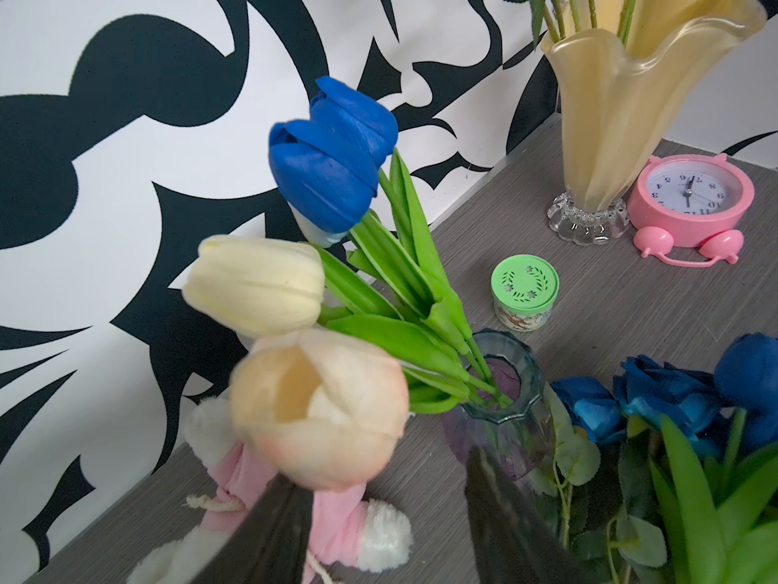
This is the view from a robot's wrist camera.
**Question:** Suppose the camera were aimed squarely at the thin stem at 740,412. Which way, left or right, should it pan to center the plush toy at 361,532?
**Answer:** Left.

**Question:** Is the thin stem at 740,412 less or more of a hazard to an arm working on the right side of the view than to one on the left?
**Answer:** More.

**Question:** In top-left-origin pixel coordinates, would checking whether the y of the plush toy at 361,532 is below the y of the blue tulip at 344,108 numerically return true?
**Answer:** No.

